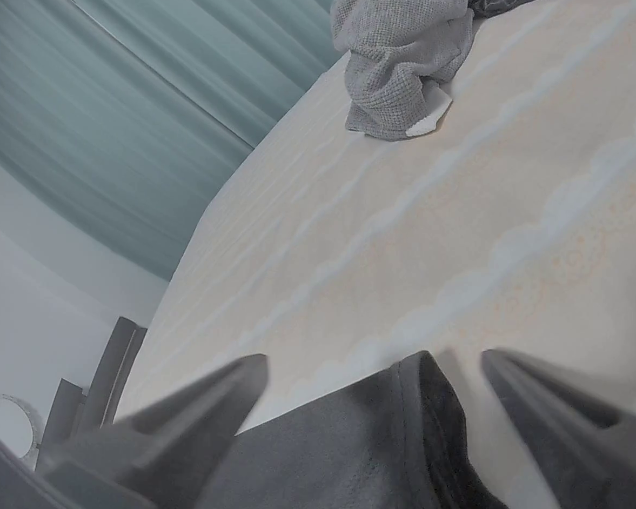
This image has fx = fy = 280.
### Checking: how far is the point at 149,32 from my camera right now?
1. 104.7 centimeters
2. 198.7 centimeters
1. 104.7 centimeters

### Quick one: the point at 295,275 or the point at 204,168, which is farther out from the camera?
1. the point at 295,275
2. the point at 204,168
2. the point at 204,168

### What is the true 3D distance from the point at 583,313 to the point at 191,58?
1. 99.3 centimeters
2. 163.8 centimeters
2. 163.8 centimeters

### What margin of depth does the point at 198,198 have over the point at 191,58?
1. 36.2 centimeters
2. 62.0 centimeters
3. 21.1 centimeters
2. 62.0 centimeters

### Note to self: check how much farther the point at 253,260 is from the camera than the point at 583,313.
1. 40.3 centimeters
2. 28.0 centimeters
2. 28.0 centimeters

